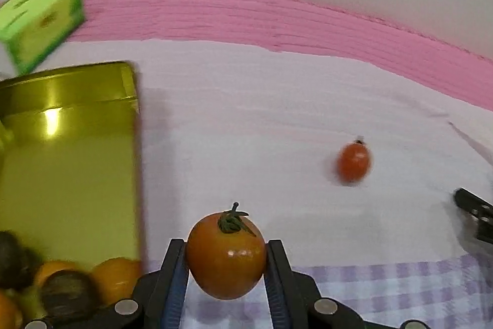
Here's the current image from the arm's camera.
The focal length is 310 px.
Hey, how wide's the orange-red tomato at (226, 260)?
~3.0cm
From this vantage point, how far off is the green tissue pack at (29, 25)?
~25.7cm
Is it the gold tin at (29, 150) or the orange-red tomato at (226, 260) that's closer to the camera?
the orange-red tomato
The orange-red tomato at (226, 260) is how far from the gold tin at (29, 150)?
~22.6cm
